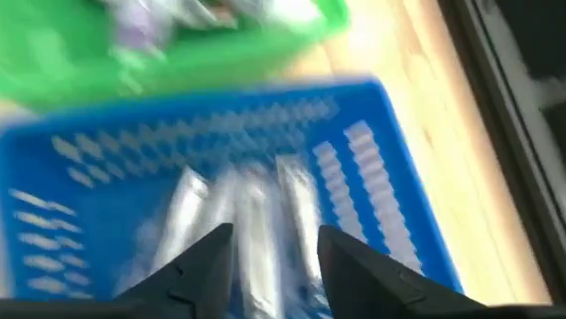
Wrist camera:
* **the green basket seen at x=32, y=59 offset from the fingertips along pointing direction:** 6 centimeters
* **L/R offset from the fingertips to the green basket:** Left 11 centimeters
